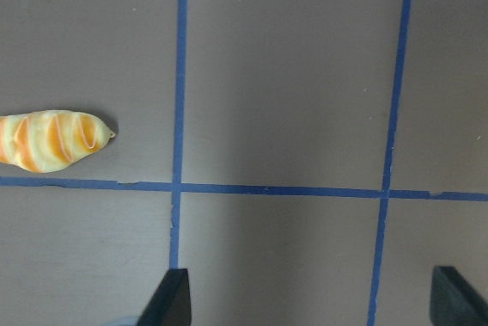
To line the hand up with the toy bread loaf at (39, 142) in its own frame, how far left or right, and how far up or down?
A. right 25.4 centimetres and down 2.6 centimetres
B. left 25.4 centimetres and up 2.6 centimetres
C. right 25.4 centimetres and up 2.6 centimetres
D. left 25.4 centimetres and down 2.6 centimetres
B
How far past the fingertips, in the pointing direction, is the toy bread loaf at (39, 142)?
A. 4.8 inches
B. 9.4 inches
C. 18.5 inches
B
